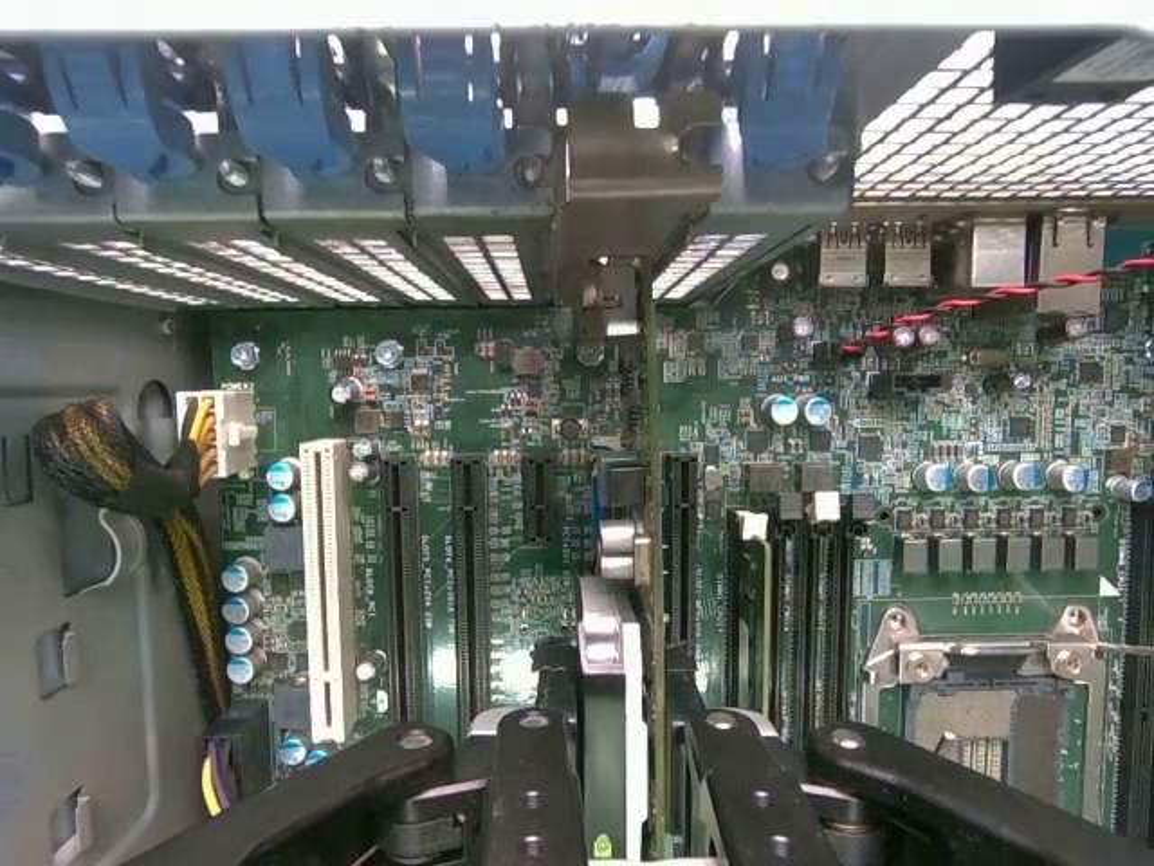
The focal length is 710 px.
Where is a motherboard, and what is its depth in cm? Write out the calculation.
Pixel: (895, 504)
Edges: (222, 488), (1128, 545)
Size in pixels = √((1128 − 222)² + (545 − 488)²) = 908 px
Actual size ≈ 27.5 cm
Distance from the camera = focal length × actual size ÷ size in pixels = 710 × 27.5 ÷ 908 = 21.5 cm
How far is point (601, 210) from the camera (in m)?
0.099
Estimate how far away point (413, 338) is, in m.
0.207
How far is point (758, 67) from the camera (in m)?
0.085
